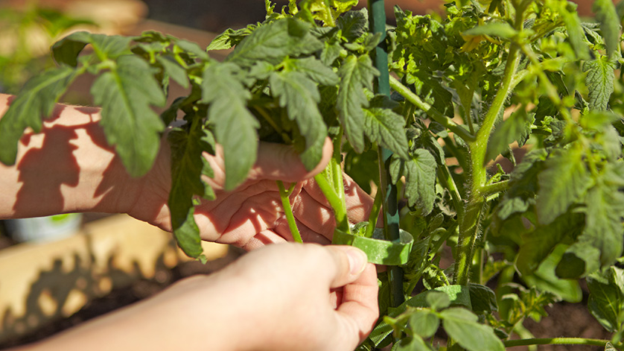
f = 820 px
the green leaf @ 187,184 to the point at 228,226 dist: 0.175 m
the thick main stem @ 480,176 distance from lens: 0.587 m
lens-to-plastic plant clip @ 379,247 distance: 0.569 m
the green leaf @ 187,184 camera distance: 0.501 m
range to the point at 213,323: 0.477 m
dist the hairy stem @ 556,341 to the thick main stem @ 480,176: 0.147 m
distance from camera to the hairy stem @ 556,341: 0.629 m
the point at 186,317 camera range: 0.473 m
